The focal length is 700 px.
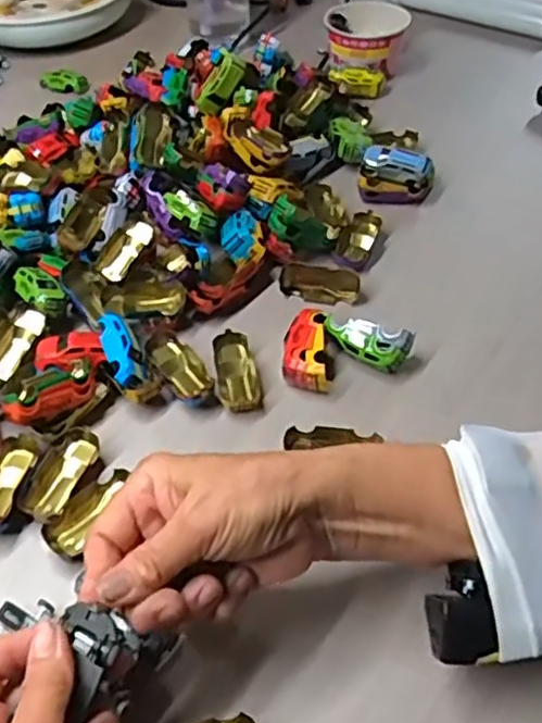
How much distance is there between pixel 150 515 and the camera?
0.357 m

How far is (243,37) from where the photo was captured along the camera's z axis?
0.895m

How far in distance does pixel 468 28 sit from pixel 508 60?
7.3cm

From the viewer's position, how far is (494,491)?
36.1cm

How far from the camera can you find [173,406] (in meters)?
0.510

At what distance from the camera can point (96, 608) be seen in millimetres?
330

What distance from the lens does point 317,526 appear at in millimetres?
361

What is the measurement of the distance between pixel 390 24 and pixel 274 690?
71.4cm

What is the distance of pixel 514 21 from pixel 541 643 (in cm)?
73.1

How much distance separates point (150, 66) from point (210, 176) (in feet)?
0.830

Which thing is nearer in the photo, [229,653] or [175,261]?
[229,653]

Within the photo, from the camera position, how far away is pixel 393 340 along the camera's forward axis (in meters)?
0.511

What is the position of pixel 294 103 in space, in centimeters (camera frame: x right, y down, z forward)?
(2.5, -27.3, 72.3)

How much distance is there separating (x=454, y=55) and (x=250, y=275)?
0.464m

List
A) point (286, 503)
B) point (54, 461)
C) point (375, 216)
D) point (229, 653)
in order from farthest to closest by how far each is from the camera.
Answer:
point (375, 216), point (54, 461), point (229, 653), point (286, 503)

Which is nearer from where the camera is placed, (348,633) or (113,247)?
(348,633)

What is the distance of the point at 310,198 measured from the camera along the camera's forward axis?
2.148ft

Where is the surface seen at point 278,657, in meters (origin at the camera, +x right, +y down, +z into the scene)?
(0.003, 0.160, 0.404)

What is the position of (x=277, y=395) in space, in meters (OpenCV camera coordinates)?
(0.004, 0.023, 0.515)

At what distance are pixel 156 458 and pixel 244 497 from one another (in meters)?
0.057

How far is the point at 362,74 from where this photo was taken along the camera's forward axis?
76.5 cm

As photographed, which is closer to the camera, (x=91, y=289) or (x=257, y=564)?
(x=257, y=564)

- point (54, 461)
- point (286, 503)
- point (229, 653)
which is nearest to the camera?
point (286, 503)
